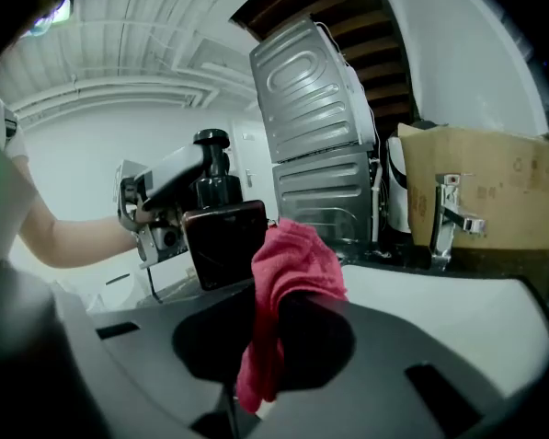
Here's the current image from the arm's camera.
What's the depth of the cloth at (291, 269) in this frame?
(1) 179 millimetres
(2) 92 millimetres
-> 2
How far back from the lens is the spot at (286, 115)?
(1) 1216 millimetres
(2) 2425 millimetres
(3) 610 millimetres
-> 3
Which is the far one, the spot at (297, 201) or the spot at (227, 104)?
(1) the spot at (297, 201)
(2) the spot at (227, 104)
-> 2
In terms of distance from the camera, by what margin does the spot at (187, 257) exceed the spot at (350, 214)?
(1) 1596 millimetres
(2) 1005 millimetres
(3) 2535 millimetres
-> 2
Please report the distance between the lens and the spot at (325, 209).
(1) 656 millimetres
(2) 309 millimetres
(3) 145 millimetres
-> 1
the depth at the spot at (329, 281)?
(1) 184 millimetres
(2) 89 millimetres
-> 2
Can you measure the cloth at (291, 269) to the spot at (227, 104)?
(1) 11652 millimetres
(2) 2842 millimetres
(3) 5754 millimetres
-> 2
